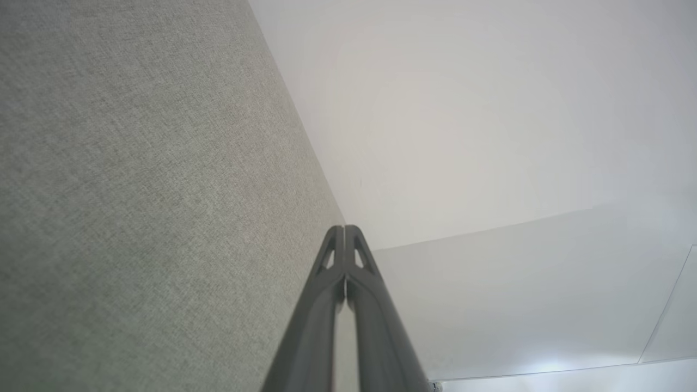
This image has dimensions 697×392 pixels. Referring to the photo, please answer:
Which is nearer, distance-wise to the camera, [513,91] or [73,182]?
[73,182]

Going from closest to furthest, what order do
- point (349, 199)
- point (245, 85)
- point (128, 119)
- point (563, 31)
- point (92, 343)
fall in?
point (92, 343) < point (128, 119) < point (245, 85) < point (563, 31) < point (349, 199)

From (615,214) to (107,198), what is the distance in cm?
92.1

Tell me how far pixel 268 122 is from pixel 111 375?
0.236 m

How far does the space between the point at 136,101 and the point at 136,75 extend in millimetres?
18

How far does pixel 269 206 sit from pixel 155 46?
147mm

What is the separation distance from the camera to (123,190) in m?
0.135

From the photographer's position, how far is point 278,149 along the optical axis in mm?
297

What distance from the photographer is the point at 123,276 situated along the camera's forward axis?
12.7 cm

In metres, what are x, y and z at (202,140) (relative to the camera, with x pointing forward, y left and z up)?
(0.191, 0.105, 0.033)

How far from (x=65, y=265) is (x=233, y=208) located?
0.345 feet

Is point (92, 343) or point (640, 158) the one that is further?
point (640, 158)

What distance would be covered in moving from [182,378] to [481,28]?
0.597 meters

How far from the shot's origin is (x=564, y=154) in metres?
0.562

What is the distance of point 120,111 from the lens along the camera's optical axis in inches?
5.56

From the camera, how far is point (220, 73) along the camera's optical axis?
0.230 m

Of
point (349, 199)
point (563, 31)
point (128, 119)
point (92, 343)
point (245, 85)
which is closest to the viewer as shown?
point (92, 343)

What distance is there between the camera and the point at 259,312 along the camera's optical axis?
207mm

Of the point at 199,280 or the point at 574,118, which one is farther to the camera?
the point at 574,118

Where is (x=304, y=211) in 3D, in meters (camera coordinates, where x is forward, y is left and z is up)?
(0.318, 0.050, -0.032)

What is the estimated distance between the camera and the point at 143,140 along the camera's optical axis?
150mm

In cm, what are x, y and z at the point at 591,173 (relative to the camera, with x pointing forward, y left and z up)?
(57.5, -55.6, 2.4)

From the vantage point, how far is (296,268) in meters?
0.269
